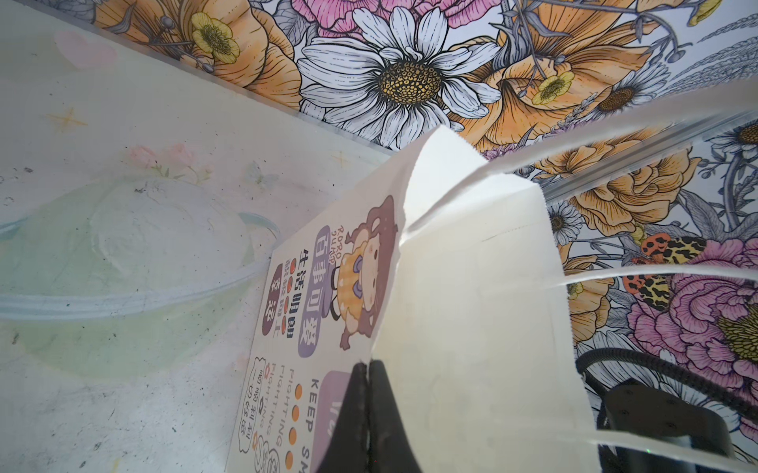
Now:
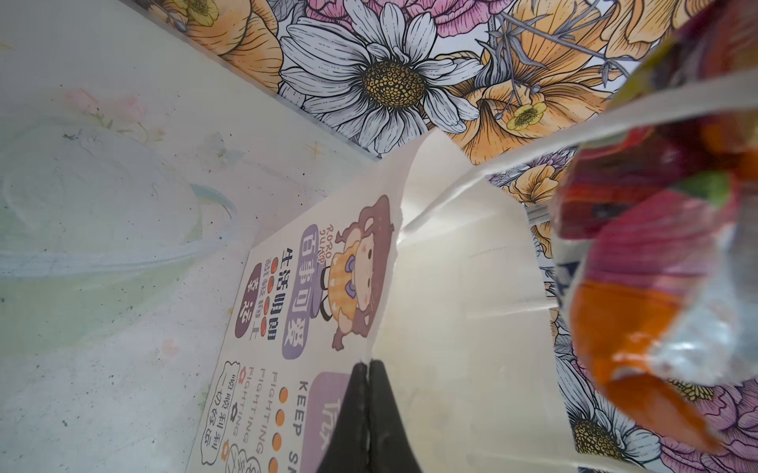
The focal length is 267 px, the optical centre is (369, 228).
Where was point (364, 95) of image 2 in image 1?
[381, 98]
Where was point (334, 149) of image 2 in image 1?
[358, 155]
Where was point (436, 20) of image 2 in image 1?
[446, 13]
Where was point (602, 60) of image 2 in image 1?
[633, 16]
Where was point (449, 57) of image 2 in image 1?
[464, 46]
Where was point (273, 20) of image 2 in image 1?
[289, 46]
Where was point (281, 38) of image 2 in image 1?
[297, 60]
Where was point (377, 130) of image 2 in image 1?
[397, 128]
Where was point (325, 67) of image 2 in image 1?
[342, 78]
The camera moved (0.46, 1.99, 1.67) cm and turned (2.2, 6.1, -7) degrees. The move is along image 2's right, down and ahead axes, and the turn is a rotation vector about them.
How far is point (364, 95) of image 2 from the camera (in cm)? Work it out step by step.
Match in image 1: (381, 98)
Lens distortion: small, but non-square pixels can throw off triangulation
Estimated depth ≈ 45.6 cm
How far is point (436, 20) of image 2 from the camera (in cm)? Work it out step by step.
Match in image 1: (446, 13)
Lens distortion: small, but non-square pixels can throw off triangulation
Estimated depth ≈ 35.5 cm
